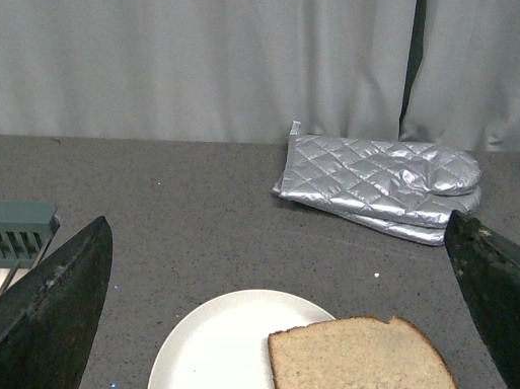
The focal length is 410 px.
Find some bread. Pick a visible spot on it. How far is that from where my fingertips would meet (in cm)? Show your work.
Where the fingertips would meet: at (276, 225), depth ≈ 10.2 cm
Bread: at (361, 353), depth ≈ 32.7 cm
Ahead = object depth - fingertip depth = 32.7 - 10.2 = 22.5 cm
Right of the fingertips ≈ 9.2 cm
Down from the fingertips ≈ 14.6 cm
Total distance = sqrt(ahead^2 + right^2 + down^2) = sqrt(22.5^2 + 9.2^2 + 14.6^2) = 28.4 cm
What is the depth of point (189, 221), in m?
0.49
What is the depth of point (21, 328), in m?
0.06
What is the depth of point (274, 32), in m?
0.55
